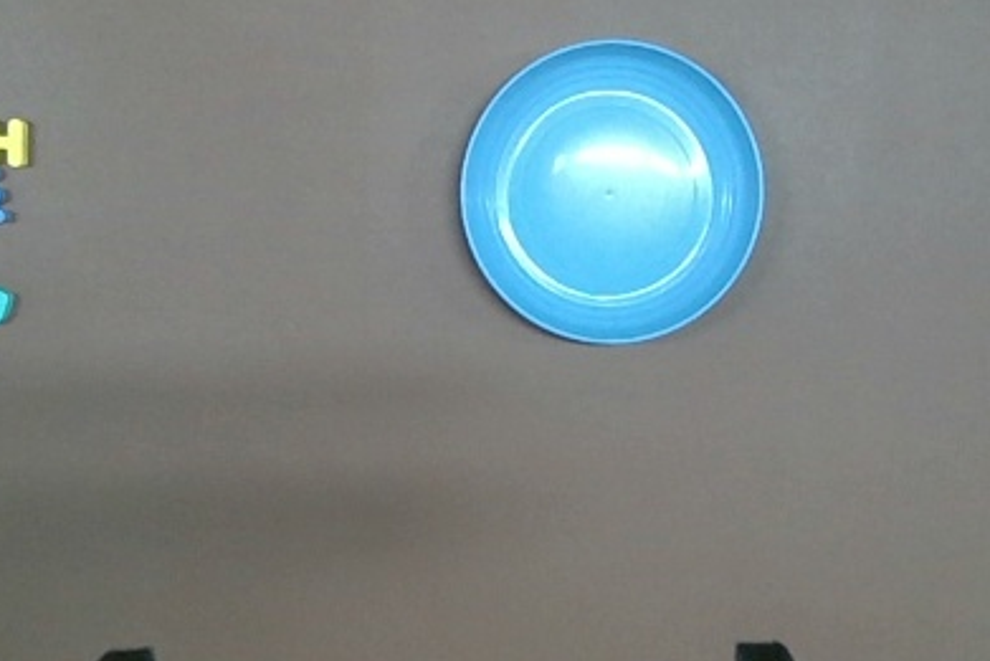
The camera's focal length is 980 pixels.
will need to grip the blue plate, how wide is it
about 0.197m

Quick one: depth of the blue plate?
about 0.654m

